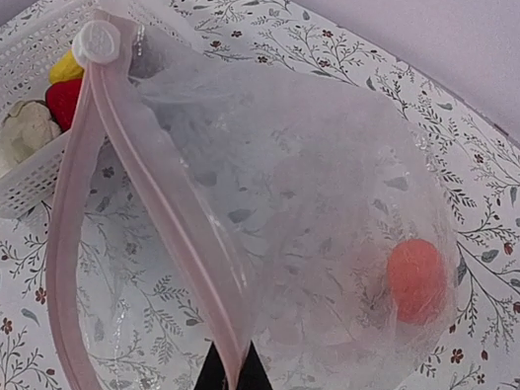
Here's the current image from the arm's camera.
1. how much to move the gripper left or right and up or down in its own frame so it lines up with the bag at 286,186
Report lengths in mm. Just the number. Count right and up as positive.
(67, -86)
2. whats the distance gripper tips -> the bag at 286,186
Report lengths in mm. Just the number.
293
